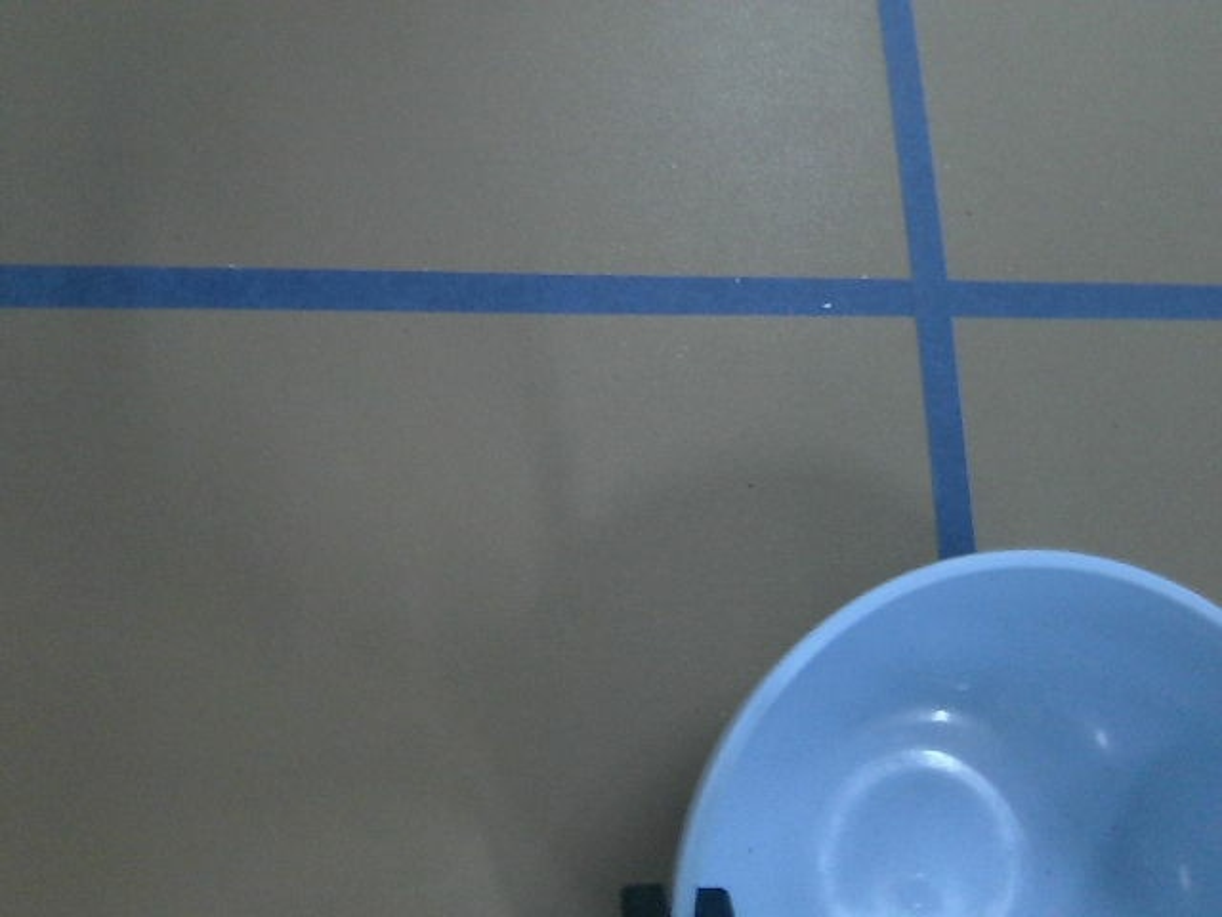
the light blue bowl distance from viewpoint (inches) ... 7.5
